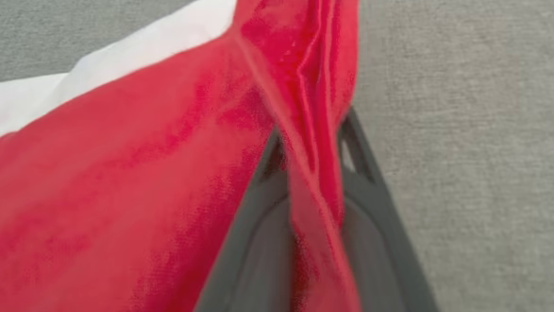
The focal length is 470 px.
In camera coordinates, pixel (478, 69) has a depth of 6.4 in.
Pixel (2, 119) and pixel (36, 134) are 0.9 in apart.
Pixel (32, 128) appears at a camera distance of 6.7 in.
In this image, the depth of pixel (552, 65) is roughly 6.3 in.
